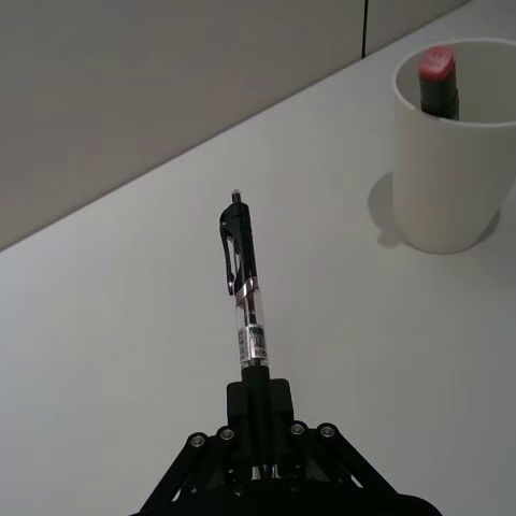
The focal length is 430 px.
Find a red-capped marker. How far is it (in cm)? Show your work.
Location: (438, 83)
Edges: (419, 85), (456, 82)
Size in pixels = sqrt((456 - 419)^2 + (85 - 82)^2) = 37 px
True size: about 1.6 cm
Depth = focal length * true size / size in pixels = 430 * 1.6 / 37 = 18.6 cm
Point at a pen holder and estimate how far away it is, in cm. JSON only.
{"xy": [466, 160], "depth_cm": 21.8}
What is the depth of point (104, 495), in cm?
22.1
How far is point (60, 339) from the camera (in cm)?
28.0
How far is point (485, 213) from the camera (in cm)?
26.1
